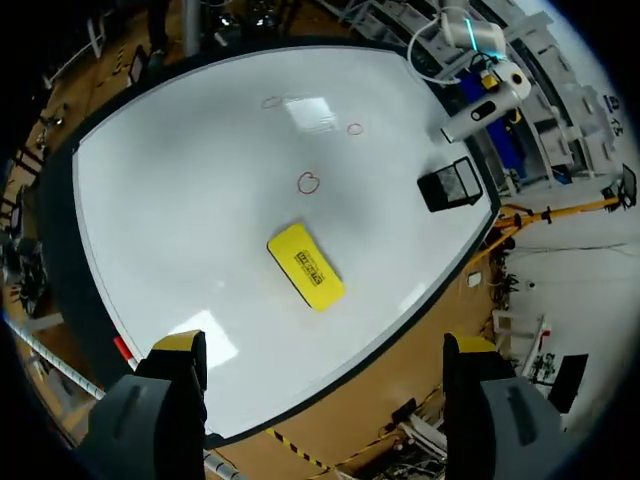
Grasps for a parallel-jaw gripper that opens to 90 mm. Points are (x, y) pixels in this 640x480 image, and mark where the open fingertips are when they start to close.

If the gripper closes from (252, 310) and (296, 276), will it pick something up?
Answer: No

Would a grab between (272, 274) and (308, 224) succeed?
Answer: Yes

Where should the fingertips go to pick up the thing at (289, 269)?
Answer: [[282, 285], [325, 253]]

